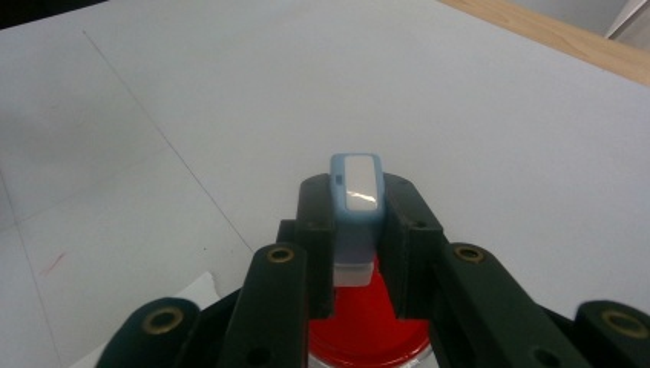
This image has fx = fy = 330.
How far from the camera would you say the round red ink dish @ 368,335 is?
13.6 cm
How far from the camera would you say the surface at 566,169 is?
20.3 cm
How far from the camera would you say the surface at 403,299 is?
7.6 cm
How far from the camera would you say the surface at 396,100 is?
24.5 cm
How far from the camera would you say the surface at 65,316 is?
15.5 cm
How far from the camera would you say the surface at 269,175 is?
20.4 cm
